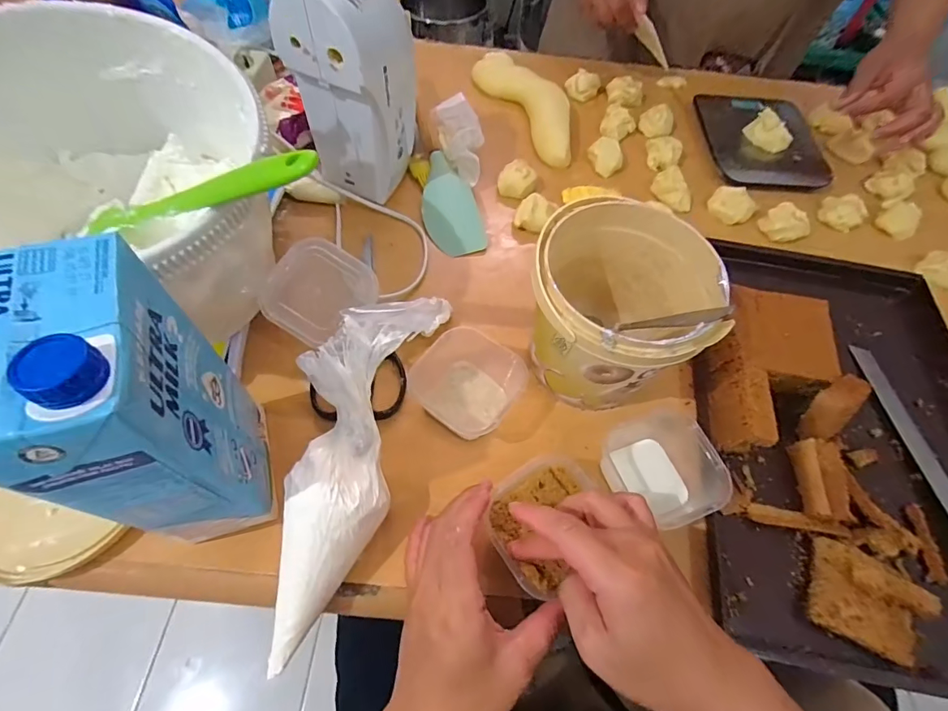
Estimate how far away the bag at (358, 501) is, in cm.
29.8
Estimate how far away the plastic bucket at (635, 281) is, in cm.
35.1
